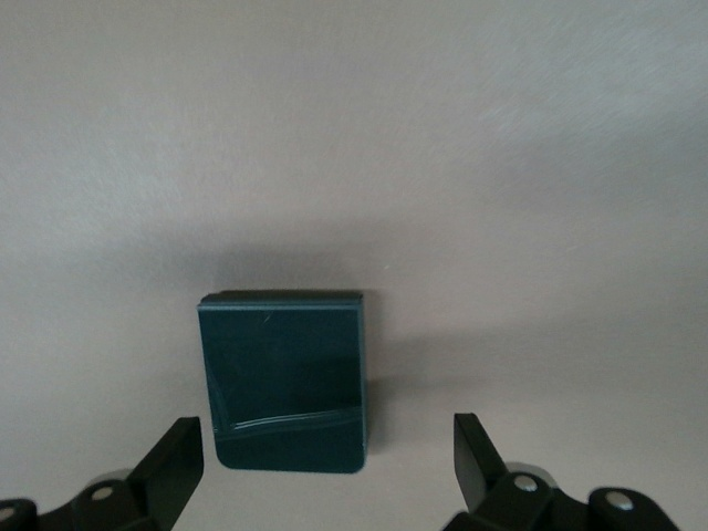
[request] Tell me the distance from the camera to point (428, 486). (Unit: meters)
[reply] 0.204 m
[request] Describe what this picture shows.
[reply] A shiny, dark teal, box-shaped object sits on a plain pale grey surface, with the two black jaws of a gripper at the bottom edge.
[request] Estimate depth: point (597, 205). (Unit: meters)
[reply] 0.169 m
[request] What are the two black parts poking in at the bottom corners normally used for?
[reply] They are used to grip things and pick them up.
[request] How far away does the point at (282, 378) sit from the point where this was shot, in meters?
[reply] 0.181 m
[request] What's the length of the vector from the point at (282, 378) to point (428, 486), in meters?
[reply] 0.090 m
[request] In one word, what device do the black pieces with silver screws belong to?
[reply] Gripper
